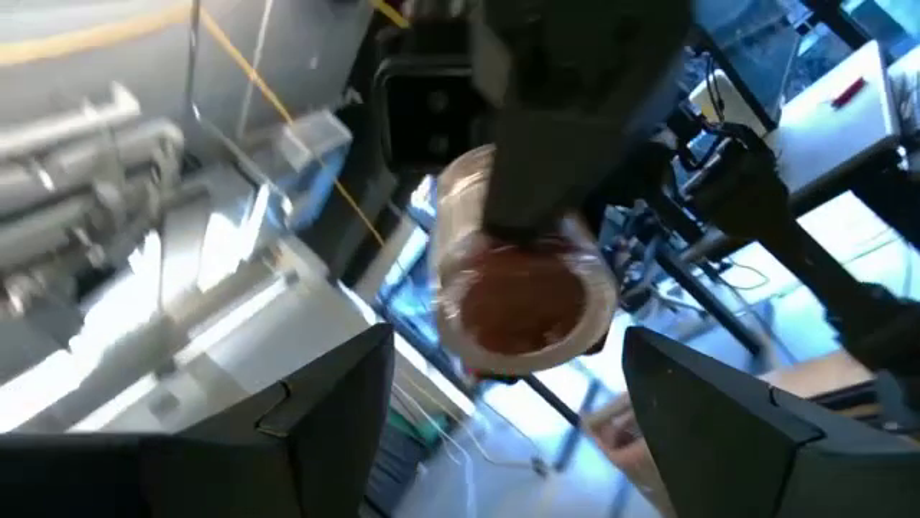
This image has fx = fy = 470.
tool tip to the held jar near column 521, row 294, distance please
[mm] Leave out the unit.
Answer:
16
